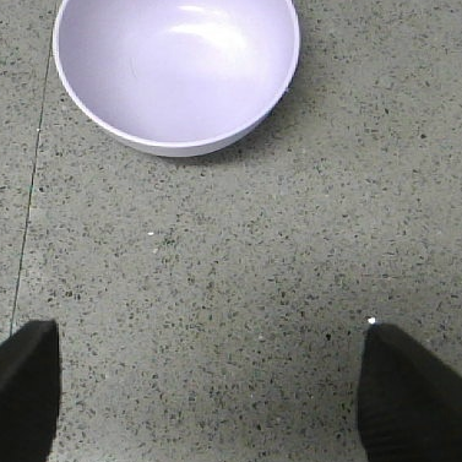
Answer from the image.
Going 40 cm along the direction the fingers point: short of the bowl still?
No.
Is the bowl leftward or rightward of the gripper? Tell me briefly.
It's left for the bowl.
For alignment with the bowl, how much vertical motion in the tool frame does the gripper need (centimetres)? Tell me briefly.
I'd say 3.7 cm up.
